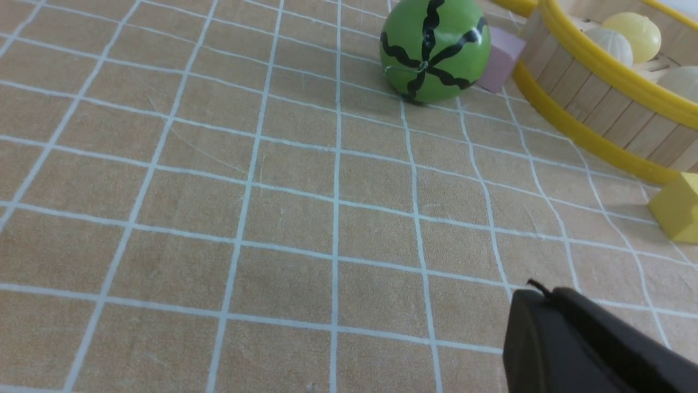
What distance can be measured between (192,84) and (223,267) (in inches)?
5.12

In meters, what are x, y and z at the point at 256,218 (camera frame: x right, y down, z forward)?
(-0.045, 0.007, 0.230)

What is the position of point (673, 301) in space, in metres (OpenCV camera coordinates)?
(0.188, 0.058, 0.289)

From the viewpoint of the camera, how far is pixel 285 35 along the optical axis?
36.2 cm

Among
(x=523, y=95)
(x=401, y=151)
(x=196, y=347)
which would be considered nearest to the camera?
(x=196, y=347)

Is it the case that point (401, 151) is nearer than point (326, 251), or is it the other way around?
point (326, 251)

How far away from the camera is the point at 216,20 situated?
0.335 metres

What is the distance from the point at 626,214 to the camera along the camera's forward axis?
338 mm

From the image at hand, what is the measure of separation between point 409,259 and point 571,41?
8.92 inches

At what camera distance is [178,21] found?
0.320 meters

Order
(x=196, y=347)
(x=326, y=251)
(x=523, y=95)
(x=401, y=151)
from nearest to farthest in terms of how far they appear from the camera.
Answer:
1. (x=196, y=347)
2. (x=326, y=251)
3. (x=401, y=151)
4. (x=523, y=95)

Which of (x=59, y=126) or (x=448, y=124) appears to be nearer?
(x=59, y=126)

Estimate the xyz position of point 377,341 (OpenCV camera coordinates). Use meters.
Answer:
(0.010, 0.058, 0.205)

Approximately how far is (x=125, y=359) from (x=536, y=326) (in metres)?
0.133

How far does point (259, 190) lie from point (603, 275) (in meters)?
0.201

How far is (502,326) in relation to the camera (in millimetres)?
233

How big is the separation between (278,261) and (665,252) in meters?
0.257

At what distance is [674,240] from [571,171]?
0.264ft

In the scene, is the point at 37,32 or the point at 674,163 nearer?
the point at 37,32

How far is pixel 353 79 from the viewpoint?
0.346 m

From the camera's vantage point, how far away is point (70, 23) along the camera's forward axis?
0.280 m

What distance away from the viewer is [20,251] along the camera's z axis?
0.179 m

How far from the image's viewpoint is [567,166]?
14.04 inches
